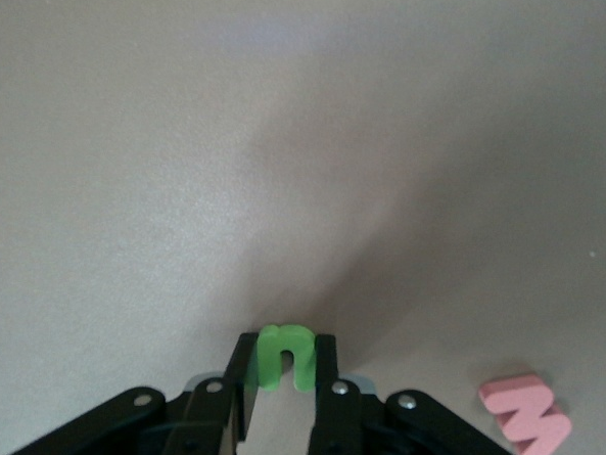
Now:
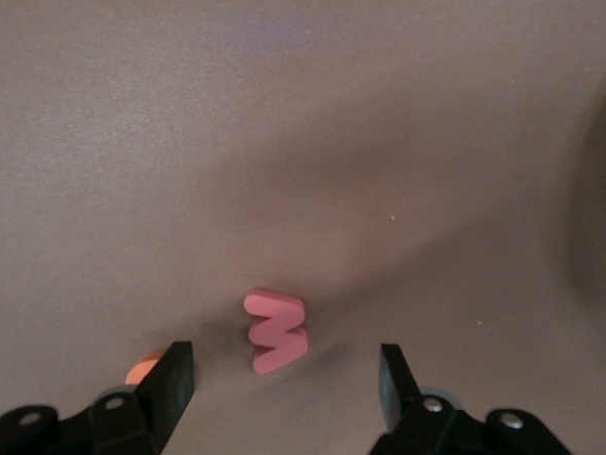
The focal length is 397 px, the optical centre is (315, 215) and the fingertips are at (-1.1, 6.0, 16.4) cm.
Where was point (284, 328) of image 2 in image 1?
[537, 414]
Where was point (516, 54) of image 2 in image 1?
out of view
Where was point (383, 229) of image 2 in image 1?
[586, 272]
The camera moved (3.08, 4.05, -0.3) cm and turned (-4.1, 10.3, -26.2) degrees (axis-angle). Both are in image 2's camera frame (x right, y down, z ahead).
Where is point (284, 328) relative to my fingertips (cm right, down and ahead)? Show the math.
In image 1: (537, 414)
Lens distortion: small
Corrected for the turn = (537, 414) rotated by (4.1, -10.3, 26.2) degrees = (356, 425)
Shift in y = 425 - 328 = 97 px
Pixels from centre = 425 - 215 = 210 px
Depth = (focal length × move down - pixels from centre × move ahead) / shift = (397 × 4.05 - 210 × (-0.3)) / 97 = (1607.85 - (-63)) / 97 = 1670.85 / 97 = 17.2 cm
Right of the camera = (x - centre x) × depth / focal length = (284 - 315) × 17.2 / 397 = -1.3 cm
Down from the camera = (y - centre y) × depth / focal length = (328 - 215) × 17.2 / 397 = 4.9 cm
From the fingertips = (right, down, depth) - fingertips = (-1.3, 4.9, 17.2) - (-1.1, 6.0, 16.4) = (-0.2, -1.1, 0.8) cm
Would the fingertips close on that exact spot? maybe
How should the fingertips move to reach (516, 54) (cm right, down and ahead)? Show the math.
In image 1: out of view, so can't triangulate
Estimated depth ≈ 15.8 cm
Right of the camera = (x - centre x) × depth / focal length = (516 - 315) × 15.8 / 397 = 8.0 cm
Down from the camera = (y - centre y) × depth / focal length = (54 - 215) × 15.8 / 397 = -6.4 cm
From the fingertips = (right, down, depth) - fingertips = (8.0, -6.4, 15.8) - (-1.1, 6.0, 16.4) = (9.1, -12.4, -0.6) cm
Would the fingertips close on that exact spot? no
